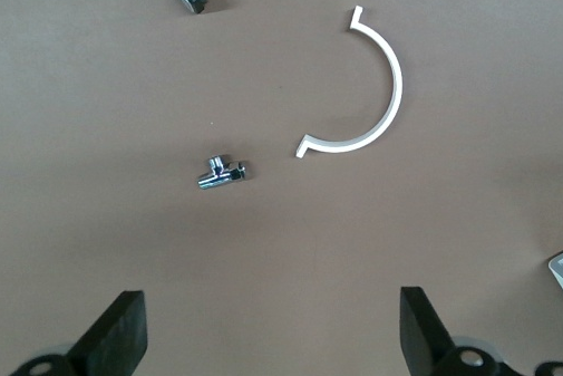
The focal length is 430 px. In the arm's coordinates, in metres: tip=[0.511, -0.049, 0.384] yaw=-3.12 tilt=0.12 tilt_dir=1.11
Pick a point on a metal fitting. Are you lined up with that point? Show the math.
Metal fitting: at (223, 174)
Spot straight below the gripper: (311, 124)
Error right in the image ≈ -0.111 m
Error up in the image ≈ -0.060 m
Image right, in the arm's axes = (cos(yaw), sin(yaw)) = (cos(-3.12), sin(-3.12)) = (-1.000, -0.022)
Image up, in the arm's axes = (-sin(yaw), cos(yaw)) = (0.022, -1.000)
Move = error right · image right + error up · image up = -0.111 · (-1.000, -0.022) + (-0.060) · (0.022, -1.000) = (0.110, 0.062) m
New position = tip + move = (0.511, -0.049) + (0.110, 0.062) = (0.621, 0.013) m
Distance to move = √(0.110² + 0.062²) = 0.126 m
Lined up (within 0.02 m)? 0.126 ≥ 0.02, so no
